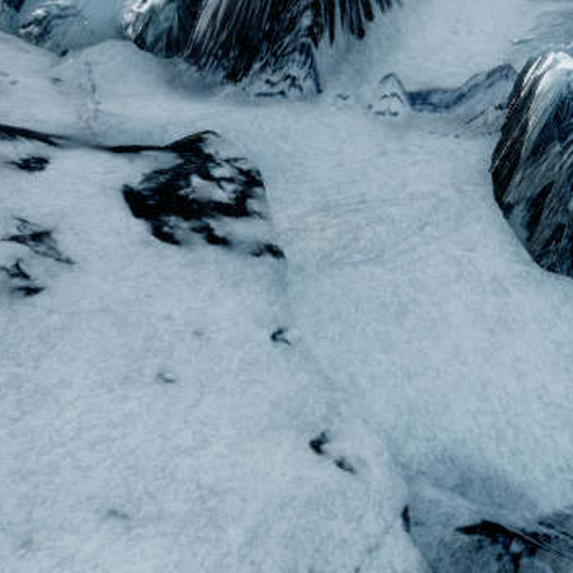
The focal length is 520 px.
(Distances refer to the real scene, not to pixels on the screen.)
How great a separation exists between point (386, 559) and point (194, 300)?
2.77 m

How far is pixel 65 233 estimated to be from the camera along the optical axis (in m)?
5.03

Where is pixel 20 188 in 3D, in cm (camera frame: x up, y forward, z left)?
(95, 537, 264)

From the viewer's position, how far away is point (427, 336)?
485 centimetres

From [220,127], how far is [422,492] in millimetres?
5935

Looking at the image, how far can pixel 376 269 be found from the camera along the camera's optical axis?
5.62 meters

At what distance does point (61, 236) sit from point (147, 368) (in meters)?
1.75

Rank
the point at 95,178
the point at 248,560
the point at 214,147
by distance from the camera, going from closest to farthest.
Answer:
the point at 248,560
the point at 95,178
the point at 214,147

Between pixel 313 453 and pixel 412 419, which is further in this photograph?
pixel 412 419

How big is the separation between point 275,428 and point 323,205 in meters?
3.39

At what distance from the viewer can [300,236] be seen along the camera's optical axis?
238 inches

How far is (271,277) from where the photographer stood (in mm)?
5459

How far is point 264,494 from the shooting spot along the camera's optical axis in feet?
11.0

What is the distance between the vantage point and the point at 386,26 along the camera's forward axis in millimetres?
9770

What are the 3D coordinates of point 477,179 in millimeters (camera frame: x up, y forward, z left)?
(1343, 6767, -2477)

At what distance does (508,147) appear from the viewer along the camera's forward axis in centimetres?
652

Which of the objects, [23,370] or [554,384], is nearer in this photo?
[23,370]

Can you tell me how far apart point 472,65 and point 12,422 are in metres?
9.14

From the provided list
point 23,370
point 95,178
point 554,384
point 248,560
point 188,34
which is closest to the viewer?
point 248,560

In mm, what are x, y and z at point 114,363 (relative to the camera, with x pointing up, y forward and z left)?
(-609, 3991, 1307)

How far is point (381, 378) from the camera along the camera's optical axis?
4446 mm

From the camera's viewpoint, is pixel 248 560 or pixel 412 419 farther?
pixel 412 419

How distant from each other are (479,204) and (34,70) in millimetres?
7804
